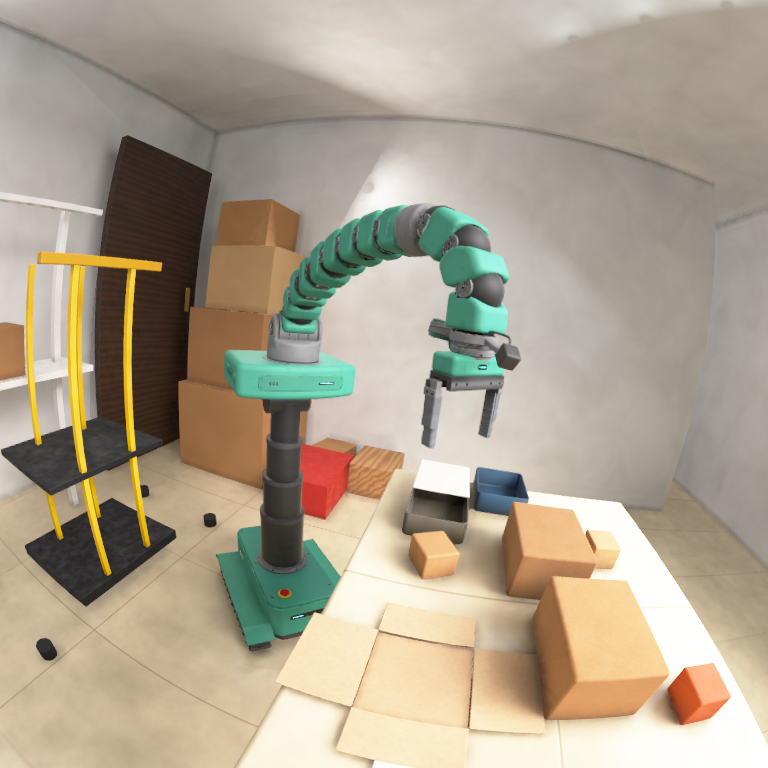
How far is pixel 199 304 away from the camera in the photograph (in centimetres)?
291.7

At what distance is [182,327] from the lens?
262.2 cm

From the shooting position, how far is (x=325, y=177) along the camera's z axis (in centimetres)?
250.8

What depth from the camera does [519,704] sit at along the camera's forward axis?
0.990ft

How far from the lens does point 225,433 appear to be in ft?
7.364

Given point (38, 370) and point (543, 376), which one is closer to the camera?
point (38, 370)

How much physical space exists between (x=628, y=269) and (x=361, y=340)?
201.0 centimetres

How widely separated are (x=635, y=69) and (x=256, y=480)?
3.259 meters

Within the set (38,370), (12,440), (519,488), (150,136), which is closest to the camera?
(519,488)

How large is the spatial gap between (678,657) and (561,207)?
260.5 cm

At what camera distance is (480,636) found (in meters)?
0.425

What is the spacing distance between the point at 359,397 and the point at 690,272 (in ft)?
8.906

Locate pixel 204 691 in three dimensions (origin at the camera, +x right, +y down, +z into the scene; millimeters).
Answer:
(-583, 998, 826)

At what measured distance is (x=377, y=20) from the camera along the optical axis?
1.226 m

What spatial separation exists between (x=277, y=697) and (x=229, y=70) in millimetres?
2844

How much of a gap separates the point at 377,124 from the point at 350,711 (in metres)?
3.089

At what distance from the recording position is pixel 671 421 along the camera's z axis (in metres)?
2.253

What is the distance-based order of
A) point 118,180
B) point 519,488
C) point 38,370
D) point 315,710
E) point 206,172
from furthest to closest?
point 206,172 → point 118,180 → point 38,370 → point 519,488 → point 315,710

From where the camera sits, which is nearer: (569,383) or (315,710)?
(315,710)

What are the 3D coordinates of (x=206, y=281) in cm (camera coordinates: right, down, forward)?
(-151.2, -87.3, 286.6)

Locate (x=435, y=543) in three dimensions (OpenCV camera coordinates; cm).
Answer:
(8.4, 26.1, 57.2)

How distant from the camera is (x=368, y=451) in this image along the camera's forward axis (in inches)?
101.86

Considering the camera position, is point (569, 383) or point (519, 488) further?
point (569, 383)
